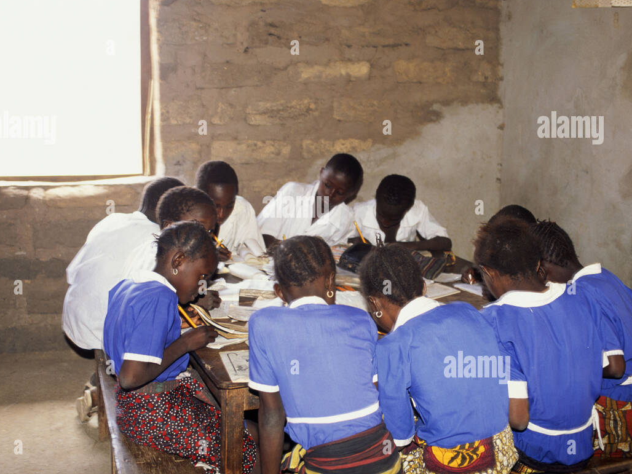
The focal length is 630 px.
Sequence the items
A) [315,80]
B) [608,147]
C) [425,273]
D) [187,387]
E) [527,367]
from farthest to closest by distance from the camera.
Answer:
[315,80] → [608,147] → [425,273] → [187,387] → [527,367]

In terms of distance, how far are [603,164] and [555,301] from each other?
2.30m

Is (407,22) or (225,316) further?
(407,22)

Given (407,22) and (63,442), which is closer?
(63,442)

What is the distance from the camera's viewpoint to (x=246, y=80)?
178 inches

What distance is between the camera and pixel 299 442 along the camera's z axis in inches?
75.2

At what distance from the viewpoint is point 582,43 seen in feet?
13.6

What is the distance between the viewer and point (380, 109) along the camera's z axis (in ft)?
15.8

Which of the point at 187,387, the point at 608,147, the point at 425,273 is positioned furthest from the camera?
the point at 608,147

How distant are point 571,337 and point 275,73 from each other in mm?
3179

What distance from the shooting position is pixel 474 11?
493cm

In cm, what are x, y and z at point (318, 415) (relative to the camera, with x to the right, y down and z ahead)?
(1, 52, 185)

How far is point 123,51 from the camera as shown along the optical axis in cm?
441

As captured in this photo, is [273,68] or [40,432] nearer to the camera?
[40,432]

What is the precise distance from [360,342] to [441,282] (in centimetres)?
137

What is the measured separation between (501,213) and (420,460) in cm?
142

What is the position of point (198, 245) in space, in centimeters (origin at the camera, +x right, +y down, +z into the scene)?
(-41, 3, 219)

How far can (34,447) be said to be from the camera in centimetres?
320

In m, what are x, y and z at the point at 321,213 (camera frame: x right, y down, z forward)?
(0.03, -0.16, 4.17)

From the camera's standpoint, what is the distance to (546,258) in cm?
239

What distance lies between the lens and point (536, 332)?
197 cm

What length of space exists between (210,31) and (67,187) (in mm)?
1469

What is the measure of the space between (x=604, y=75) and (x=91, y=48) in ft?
11.1
